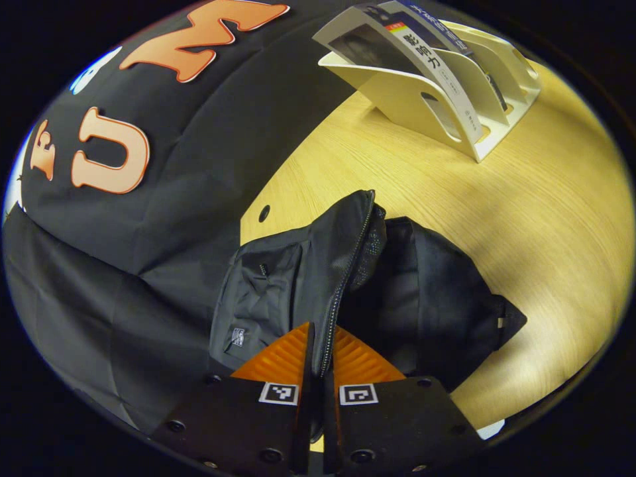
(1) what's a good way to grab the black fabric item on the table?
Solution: pinch it by the raised edge
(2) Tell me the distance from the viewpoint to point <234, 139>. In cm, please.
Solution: 49.2
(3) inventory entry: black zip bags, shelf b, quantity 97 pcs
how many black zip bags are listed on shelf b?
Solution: the entry lists 97 pcs.
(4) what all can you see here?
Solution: a black bag, a wooden table, a white rack with books, a black cloth, some orange letters and a gripper with orange fingers.
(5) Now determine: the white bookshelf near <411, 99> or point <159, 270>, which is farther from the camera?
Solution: point <159, 270>
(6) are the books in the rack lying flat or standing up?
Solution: standing up
